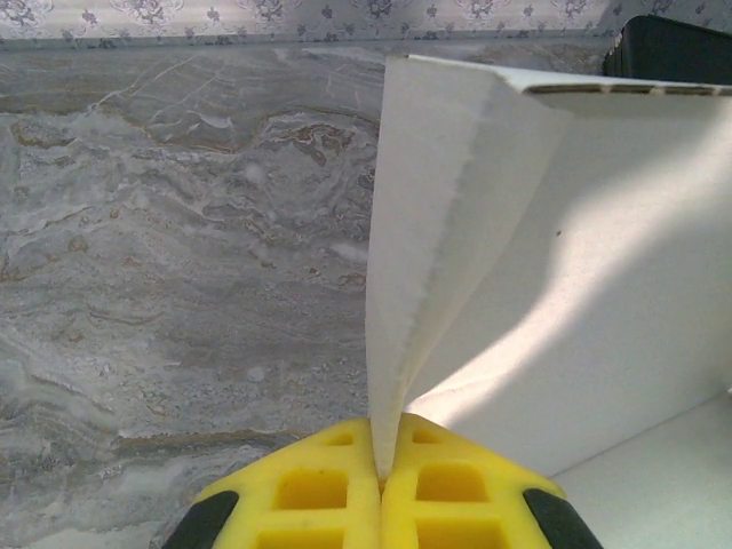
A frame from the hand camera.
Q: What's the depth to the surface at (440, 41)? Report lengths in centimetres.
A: about 49.7 cm
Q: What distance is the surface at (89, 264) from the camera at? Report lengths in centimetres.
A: about 31.9 cm
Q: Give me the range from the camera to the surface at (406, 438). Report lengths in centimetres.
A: about 8.0 cm
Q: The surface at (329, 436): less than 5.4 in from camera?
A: yes
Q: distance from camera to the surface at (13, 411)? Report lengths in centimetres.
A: about 26.7 cm
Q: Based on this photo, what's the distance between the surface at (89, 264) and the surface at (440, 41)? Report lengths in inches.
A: about 16.4 in
